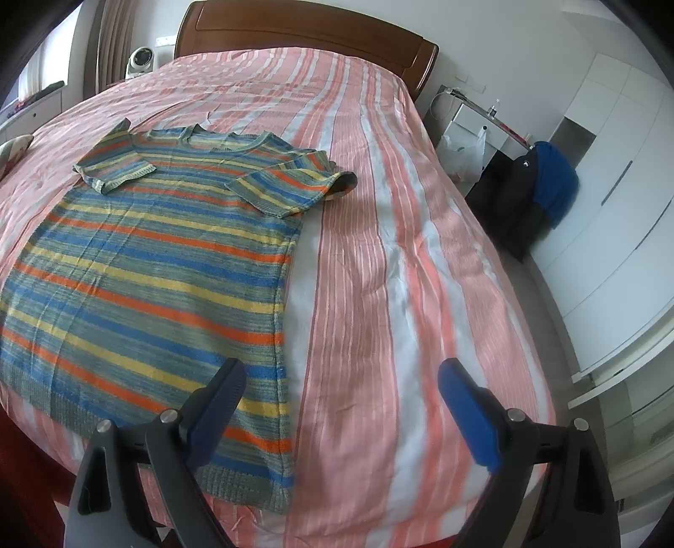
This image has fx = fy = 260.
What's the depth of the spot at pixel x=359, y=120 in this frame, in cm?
69.6
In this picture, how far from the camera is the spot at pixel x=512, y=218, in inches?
60.6
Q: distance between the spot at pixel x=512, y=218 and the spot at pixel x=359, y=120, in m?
1.464
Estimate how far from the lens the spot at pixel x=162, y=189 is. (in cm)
25.9
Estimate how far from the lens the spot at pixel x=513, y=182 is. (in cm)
138.9
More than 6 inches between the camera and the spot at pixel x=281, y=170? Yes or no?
yes
